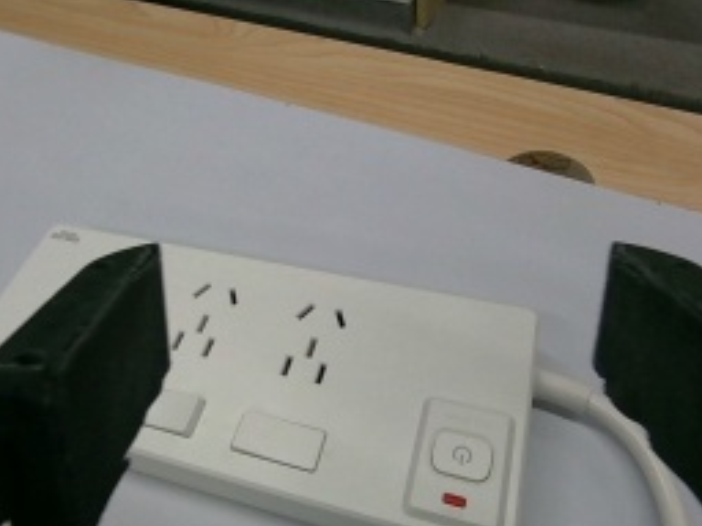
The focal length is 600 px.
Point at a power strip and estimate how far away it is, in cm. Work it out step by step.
Location: (338, 415)
Endpoints: (315, 522), (359, 279)
Span in pixels = √((359 - 315)² + (522 - 279)²) = 247 px
True span ≈ 8.6 cm
Distance = focal length · true span / span in pixels = 600 · 8.6 / 247 = 20.9 cm
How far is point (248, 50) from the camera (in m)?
0.425
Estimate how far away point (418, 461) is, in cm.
18.2
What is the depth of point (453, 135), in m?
0.347
